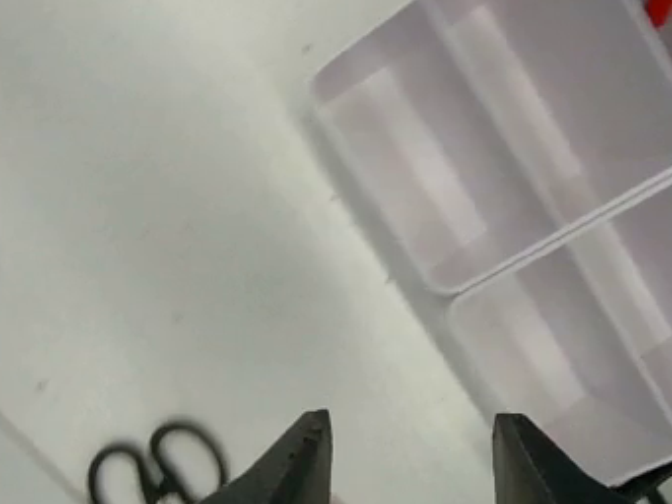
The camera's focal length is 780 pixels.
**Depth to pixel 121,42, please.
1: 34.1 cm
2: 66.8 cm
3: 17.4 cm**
1

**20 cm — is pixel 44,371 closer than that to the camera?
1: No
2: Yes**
1

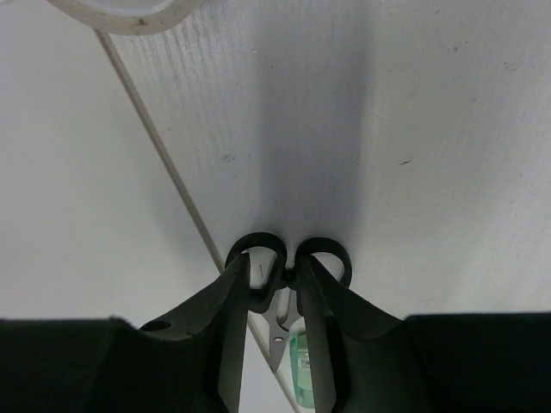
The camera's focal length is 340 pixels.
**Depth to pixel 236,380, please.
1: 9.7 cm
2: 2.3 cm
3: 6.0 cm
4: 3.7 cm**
1

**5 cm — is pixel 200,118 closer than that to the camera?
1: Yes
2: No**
2

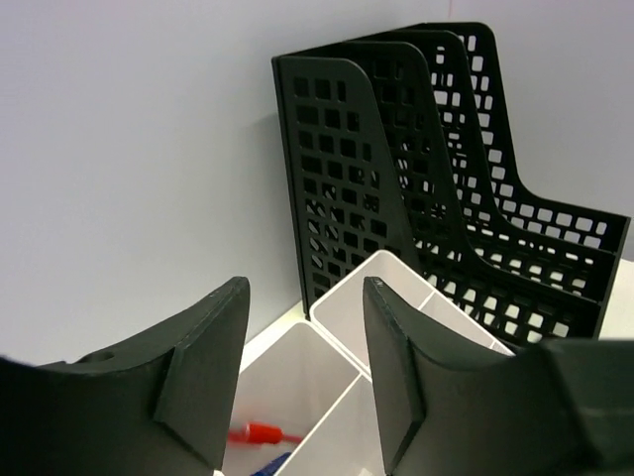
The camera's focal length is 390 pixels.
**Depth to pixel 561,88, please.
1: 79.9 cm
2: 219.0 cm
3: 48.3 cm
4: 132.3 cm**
3

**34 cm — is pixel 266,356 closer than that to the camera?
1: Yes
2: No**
1

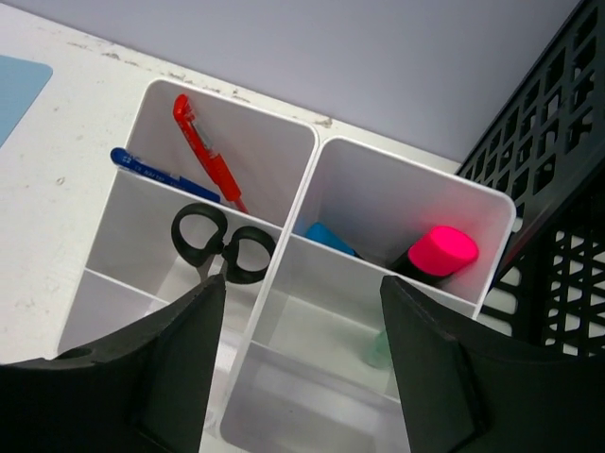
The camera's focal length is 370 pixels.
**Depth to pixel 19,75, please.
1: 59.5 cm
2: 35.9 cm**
2

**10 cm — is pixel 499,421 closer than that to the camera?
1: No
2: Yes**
2

